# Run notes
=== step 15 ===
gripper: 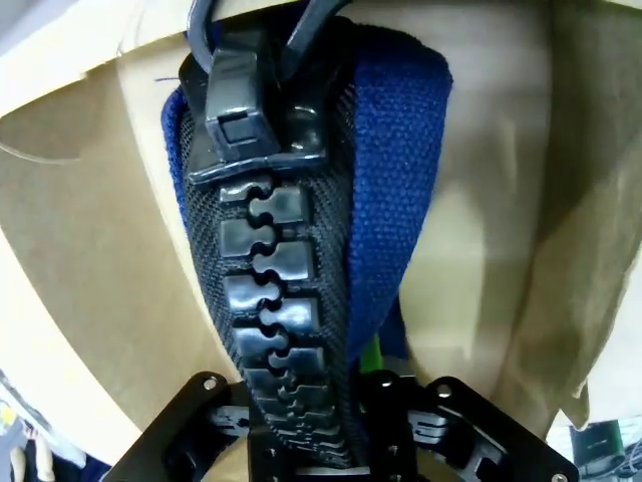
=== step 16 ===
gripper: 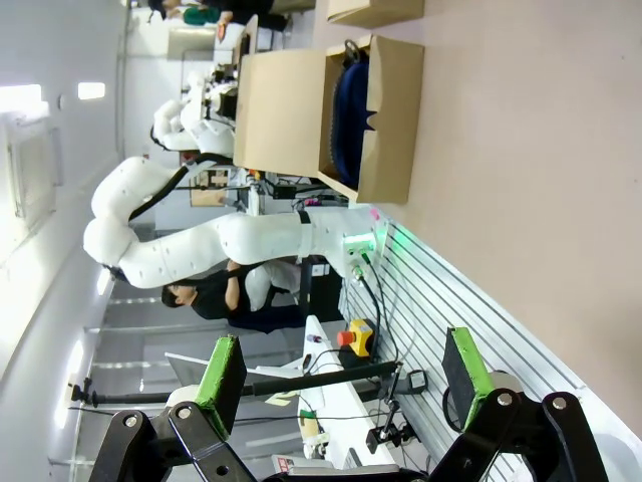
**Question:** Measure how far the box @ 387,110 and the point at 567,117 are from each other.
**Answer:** They're about 27.0 cm apart.

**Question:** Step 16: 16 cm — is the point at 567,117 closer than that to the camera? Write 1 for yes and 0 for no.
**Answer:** 0

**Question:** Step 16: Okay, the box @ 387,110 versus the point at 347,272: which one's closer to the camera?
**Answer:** It's the box @ 387,110.

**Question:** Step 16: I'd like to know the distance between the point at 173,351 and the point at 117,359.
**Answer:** Best guess: 65.3 cm.

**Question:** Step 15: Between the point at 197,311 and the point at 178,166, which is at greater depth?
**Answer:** The point at 197,311 lies farther out.

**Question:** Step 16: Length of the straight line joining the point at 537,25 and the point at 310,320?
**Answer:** roughly 103.4 cm

